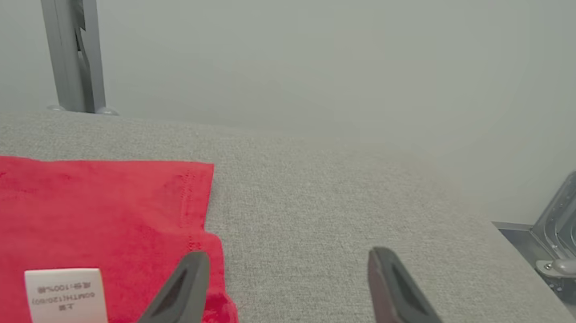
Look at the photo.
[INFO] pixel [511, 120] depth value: 75.3 centimeters
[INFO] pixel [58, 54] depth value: 59.0 centimeters
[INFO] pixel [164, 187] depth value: 25.6 centimeters
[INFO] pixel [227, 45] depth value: 62.0 centimeters
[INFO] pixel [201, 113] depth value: 67.2 centimeters
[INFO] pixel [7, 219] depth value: 21.2 centimeters
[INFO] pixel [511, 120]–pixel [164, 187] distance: 71.2 centimeters
